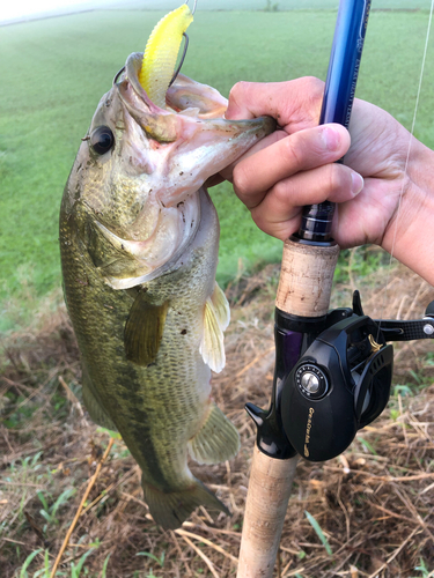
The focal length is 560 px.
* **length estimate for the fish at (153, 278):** 0.291 meters
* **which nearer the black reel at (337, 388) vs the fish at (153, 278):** The black reel
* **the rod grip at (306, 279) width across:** 0.028 meters
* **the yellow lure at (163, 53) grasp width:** 0.016 meters
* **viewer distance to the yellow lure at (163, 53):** 0.276 meters
